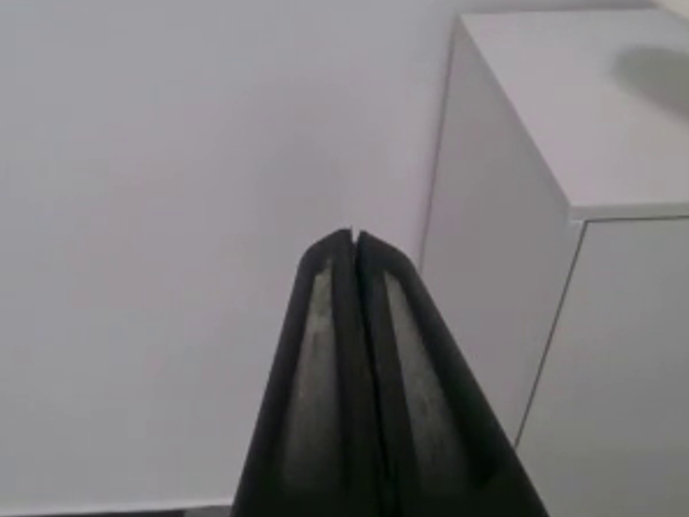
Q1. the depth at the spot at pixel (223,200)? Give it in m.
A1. Roughly 0.711 m

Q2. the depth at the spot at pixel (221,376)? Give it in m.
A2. Roughly 0.862 m

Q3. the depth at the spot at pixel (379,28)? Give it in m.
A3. Roughly 0.630 m

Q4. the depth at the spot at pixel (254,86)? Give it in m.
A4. Roughly 0.646 m

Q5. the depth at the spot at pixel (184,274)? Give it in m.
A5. Roughly 0.761 m

